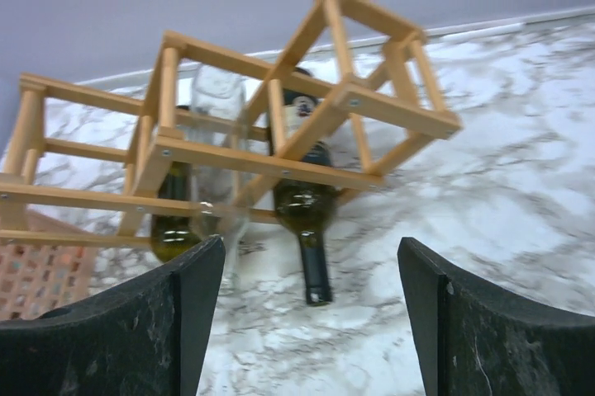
Would the wine bottle located at column 304, row 200 have to shift left in the image to move horizontally toward the dark green bottle located at column 173, row 238?
Answer:
yes
After a quarter turn counterclockwise, is the wine bottle located at column 304, row 200 below or above the dark green bottle located at column 173, row 238?
Answer:
above
